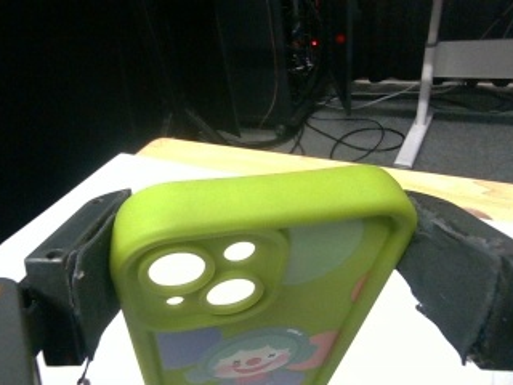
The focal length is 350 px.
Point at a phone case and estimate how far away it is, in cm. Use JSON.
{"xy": [255, 257], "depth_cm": 8.2}
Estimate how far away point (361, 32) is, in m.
1.897
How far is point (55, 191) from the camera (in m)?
1.222
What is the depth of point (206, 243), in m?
0.077
